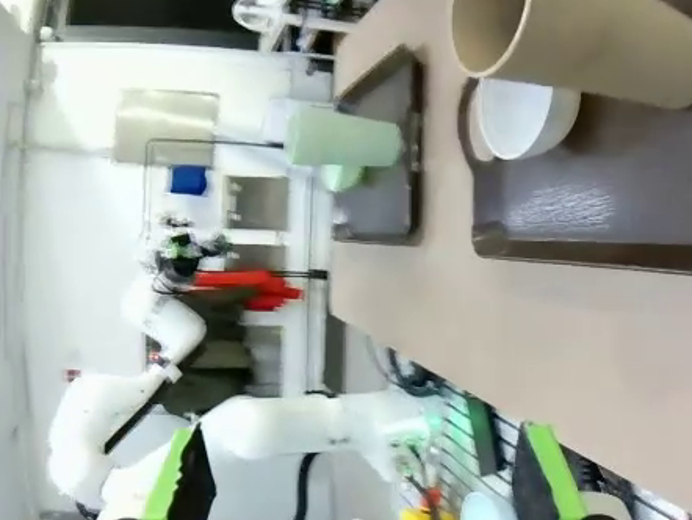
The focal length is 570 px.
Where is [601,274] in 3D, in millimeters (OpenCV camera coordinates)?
(203, 11, 421)

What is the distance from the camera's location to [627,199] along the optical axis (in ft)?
1.271

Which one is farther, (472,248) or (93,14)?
(93,14)

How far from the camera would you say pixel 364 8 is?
3209 millimetres

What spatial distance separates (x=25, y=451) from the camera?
13.292 ft

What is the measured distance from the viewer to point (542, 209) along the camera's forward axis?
19.44 inches

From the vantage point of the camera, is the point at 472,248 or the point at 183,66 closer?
the point at 472,248

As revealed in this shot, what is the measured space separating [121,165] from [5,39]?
136.4cm

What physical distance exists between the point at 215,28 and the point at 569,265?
14.741ft

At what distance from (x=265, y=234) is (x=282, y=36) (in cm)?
155.4

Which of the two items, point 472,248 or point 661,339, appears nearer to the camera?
point 661,339

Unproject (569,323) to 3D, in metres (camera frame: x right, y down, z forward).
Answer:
(0.191, 0.054, 0.460)

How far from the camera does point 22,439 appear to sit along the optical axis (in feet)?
12.995

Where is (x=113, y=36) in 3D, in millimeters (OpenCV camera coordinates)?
(-1904, -1838, 4157)

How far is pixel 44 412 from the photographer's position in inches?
161.16

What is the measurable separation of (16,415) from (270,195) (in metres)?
2.718

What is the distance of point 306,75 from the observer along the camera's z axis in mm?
4428

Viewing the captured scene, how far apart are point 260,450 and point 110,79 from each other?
160.23 inches

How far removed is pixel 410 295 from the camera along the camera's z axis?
0.795 meters

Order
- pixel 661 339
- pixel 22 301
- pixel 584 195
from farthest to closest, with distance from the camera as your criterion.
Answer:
pixel 22 301 > pixel 584 195 > pixel 661 339

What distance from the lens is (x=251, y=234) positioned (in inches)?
174.61

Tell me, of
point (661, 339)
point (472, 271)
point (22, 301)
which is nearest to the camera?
point (661, 339)

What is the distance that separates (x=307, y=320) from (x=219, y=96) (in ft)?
6.363
